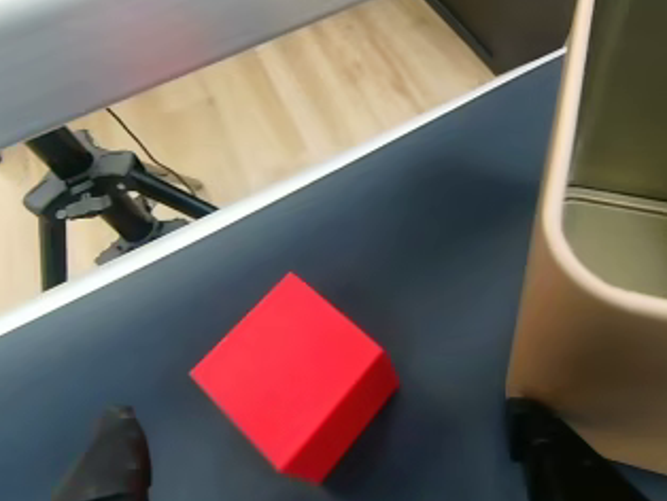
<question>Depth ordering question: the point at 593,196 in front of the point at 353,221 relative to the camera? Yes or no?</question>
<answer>Yes.</answer>
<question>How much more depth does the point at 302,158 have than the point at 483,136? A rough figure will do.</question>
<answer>31 inches.</answer>
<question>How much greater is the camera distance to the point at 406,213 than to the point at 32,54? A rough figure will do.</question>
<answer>2 inches.</answer>
